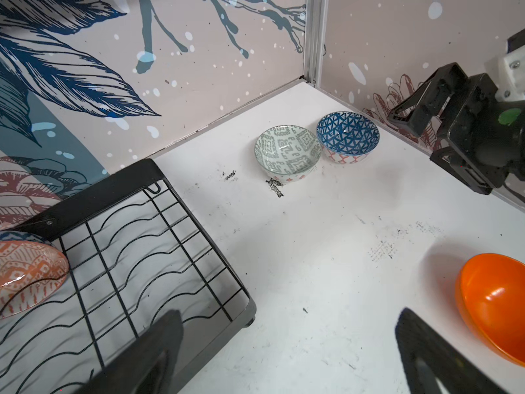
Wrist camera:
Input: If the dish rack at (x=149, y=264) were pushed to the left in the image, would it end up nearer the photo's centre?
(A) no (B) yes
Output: (A) no
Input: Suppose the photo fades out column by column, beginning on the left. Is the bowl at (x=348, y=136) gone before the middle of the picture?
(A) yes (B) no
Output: (B) no
